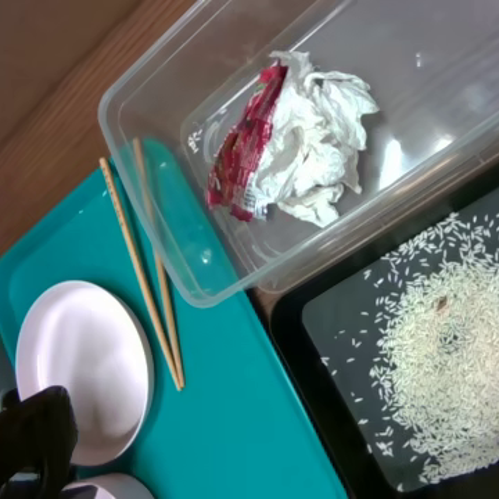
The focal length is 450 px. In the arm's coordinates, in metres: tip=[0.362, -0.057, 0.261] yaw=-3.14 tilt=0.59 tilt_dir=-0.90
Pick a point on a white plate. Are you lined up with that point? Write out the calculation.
White plate: at (83, 345)
Spot straight below the gripper: (423, 301)
Offset right in the image ≈ -0.347 m
Offset up in the image ≈ -0.063 m
Image right, in the arm's axes = (cos(yaw), sin(yaw)) = (cos(-3.14), sin(-3.14)) = (-1.000, -0.002)
Image up, in the arm's axes = (-sin(yaw), cos(yaw)) = (0.002, -1.000)
Move = offset right × image right + offset up × image up = -0.347 × (-1.000, -0.002) + (-0.063) × (0.002, -1.000) = (0.347, 0.064) m
Target = tip + move = (0.362, -0.057) + (0.347, 0.064) = (0.709, 0.007) m
Distance to move = √(0.347² + 0.064²) = 0.353 m
Lined up (within 0.02 m)? 0.353 ≥ 0.02, so no
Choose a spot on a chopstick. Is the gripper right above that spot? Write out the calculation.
Chopstick: at (132, 244)
Spot straight below the gripper: (423, 301)
Offset right in the image ≈ -0.272 m
Offset up in the image ≈ 0.043 m
Image right, in the arm's axes = (cos(yaw), sin(yaw)) = (cos(-3.14), sin(-3.14)) = (-1.000, -0.002)
Image up, in the arm's axes = (-sin(yaw), cos(yaw)) = (0.002, -1.000)
Move = offset right × image right + offset up × image up = -0.272 × (-1.000, -0.002) + 0.043 × (0.002, -1.000) = (0.272, -0.042) m
Target = tip + move = (0.362, -0.057) + (0.272, -0.042) = (0.634, -0.099) m
Distance to move = √(0.272² + (-0.042)²) = 0.275 m
Lined up (within 0.02 m)? 0.275 ≥ 0.02, so no
